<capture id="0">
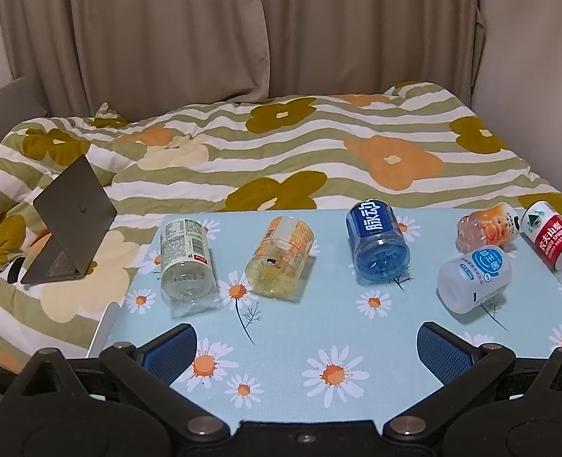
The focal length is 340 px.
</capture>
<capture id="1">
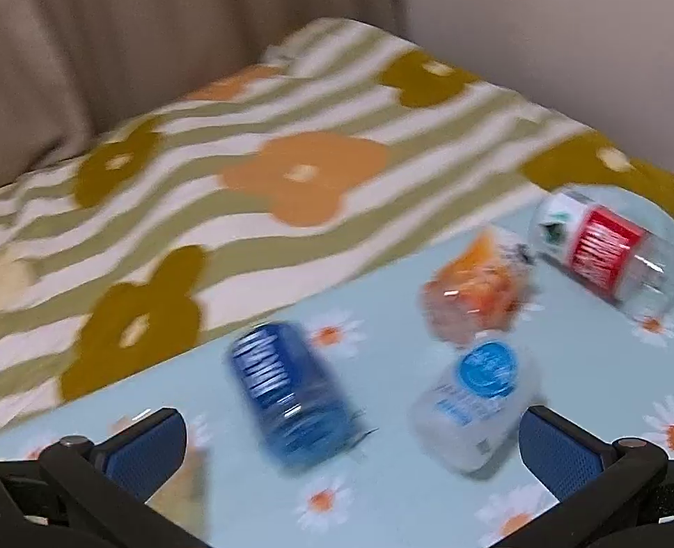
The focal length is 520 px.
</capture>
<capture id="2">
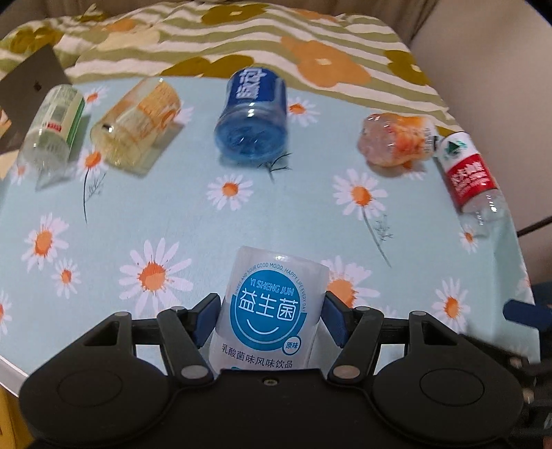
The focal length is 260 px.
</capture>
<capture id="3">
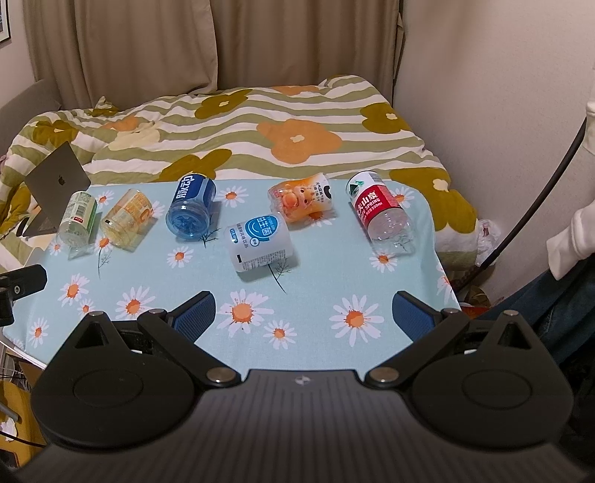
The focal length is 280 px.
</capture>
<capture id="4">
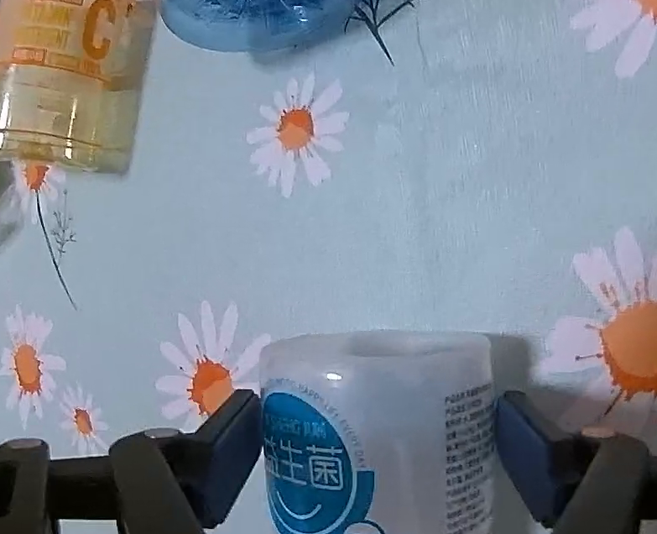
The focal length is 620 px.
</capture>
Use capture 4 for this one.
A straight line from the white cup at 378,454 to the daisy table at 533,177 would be 0.09 metres long.
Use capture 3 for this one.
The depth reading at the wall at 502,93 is 0.59 metres.
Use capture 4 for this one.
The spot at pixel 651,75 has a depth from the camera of 0.15 metres.
